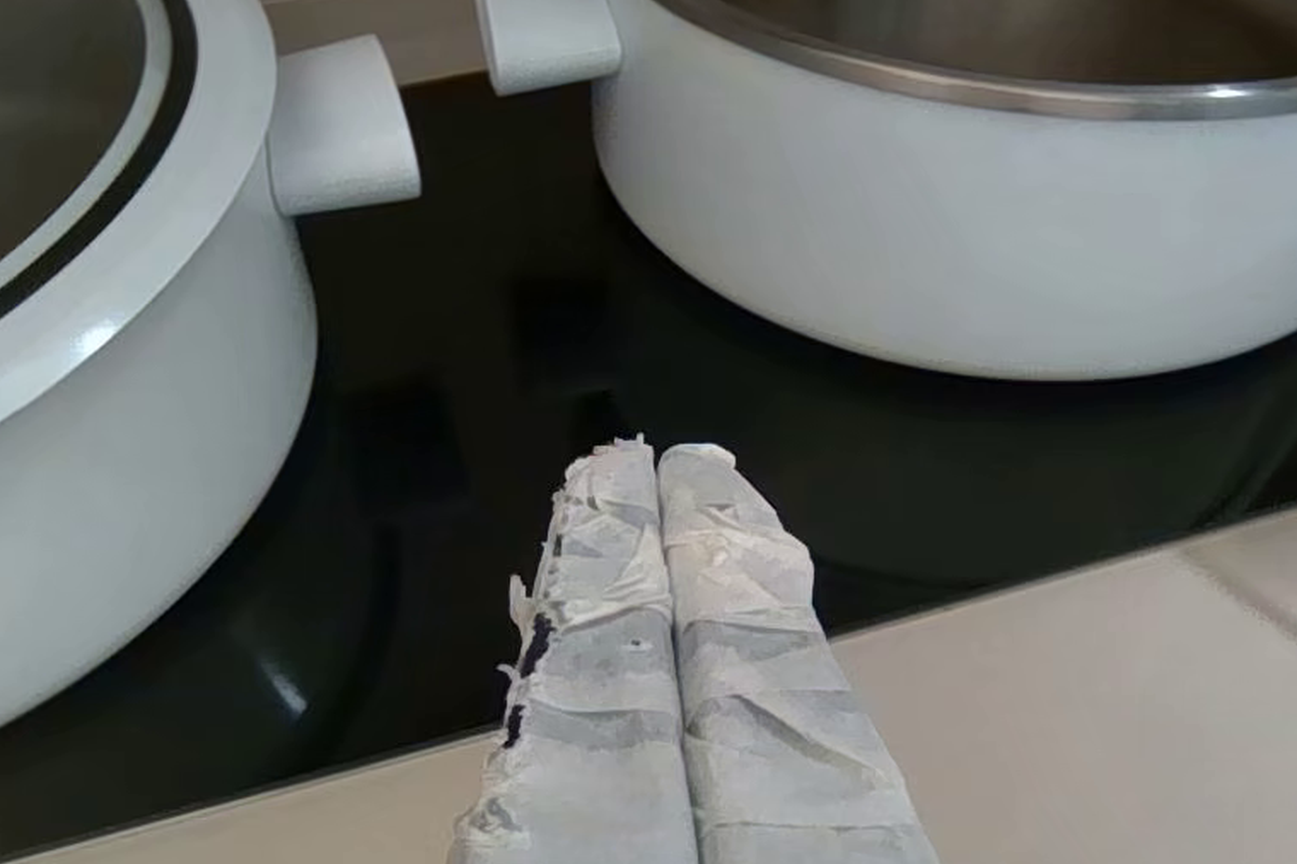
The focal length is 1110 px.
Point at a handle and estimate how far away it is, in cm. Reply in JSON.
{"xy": [550, 38], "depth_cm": 36.1}
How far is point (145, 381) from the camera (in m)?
0.270
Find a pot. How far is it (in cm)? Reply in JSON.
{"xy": [1028, 149], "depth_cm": 30.9}
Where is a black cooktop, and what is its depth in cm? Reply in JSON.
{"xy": [519, 337], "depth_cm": 41.0}
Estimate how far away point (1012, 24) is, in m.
0.485
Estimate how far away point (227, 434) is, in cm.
31.4
